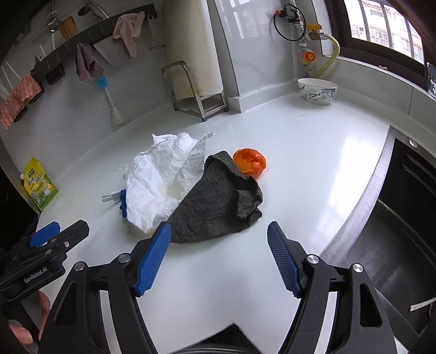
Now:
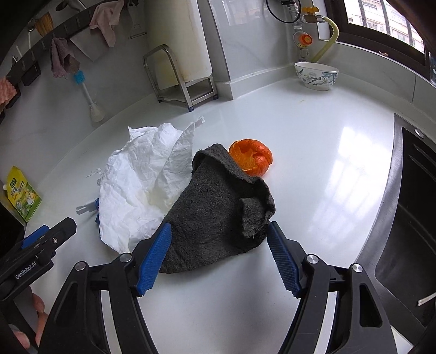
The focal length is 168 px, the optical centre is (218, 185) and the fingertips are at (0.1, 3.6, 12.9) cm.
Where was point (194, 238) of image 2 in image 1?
[202, 216]
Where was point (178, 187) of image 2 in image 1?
[193, 183]
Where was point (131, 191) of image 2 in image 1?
[153, 184]
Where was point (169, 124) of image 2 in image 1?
[186, 134]
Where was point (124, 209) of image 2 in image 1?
[148, 197]
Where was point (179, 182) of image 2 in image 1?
[193, 179]
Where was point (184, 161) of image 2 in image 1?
[198, 162]
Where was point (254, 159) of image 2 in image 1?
[251, 164]
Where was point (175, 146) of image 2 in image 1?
[192, 151]
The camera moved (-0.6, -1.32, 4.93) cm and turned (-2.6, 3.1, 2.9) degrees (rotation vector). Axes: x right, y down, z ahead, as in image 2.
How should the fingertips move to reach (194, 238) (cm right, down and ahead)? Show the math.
Same point in image 1: (202, 216)
Lens distortion: small
Without the rotation = (202, 216) rotated by (2.6, -3.1, -2.9) degrees = (194, 209)
Parallax in y = 209 - 238 = -29 px
Pixels from centre = 209 - 185 = 24 px
Depth = (focal length × move down - pixels from centre × move ahead) / parallax = (168 × (-1.32) - 24 × 4.93) / (-29) = (-221.76 - 118.32) / (-29) = -340.08 / (-29) = 11.7 cm
Right of the camera ≈ -1.8 cm
Down from the camera ≈ 3.8 cm
From the fingertips = (right, down, depth) - fingertips = (-1.8, 3.8, 11.7) - (0.1, 3.6, 12.9) = (-1.9, 0.2, -1.2) cm
Between the fingers? yes
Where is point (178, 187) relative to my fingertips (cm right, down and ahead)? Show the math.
Same point in image 1: (193, 183)
Lens distortion: too large to triangulate
Estimated depth ≈ 14.9 cm
Right of the camera = (x - centre x) × depth / focal length = (178 - 218) × 14.9 / 168 = -3.5 cm
Down from the camera = (y - centre y) × depth / focal length = (187 - 185) × 14.9 / 168 = 0.2 cm
From the fingertips = (right, down, depth) - fingertips = (-3.5, 0.2, 14.9) - (0.1, 3.6, 12.9) = (-3.6, -3.4, 2.0) cm
Between the fingers? no
